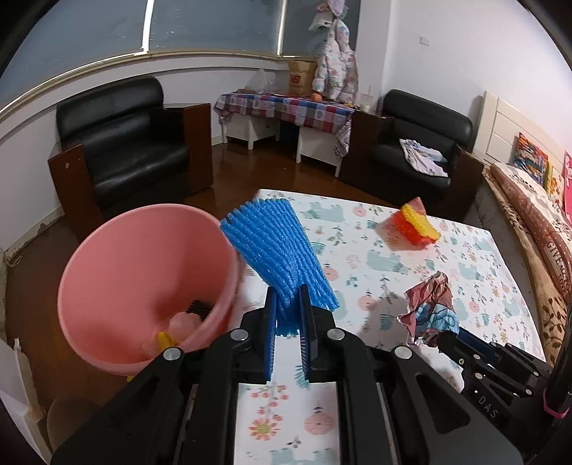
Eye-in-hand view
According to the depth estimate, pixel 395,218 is 32.3 centimetres from the camera.
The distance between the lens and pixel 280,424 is 12.7 centimetres.
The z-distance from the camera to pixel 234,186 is 138.1 centimetres.
